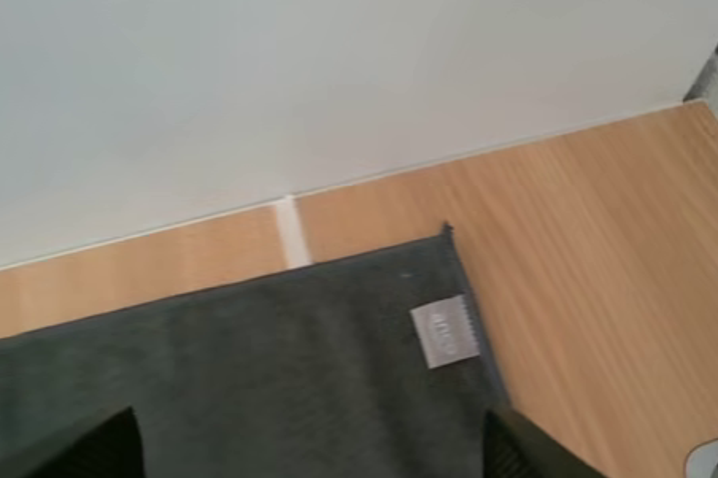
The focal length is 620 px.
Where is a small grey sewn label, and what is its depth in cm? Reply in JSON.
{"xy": [443, 324], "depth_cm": 29.2}
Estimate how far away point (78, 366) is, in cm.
27.8
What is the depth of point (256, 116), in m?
0.273
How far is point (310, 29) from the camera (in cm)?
23.9
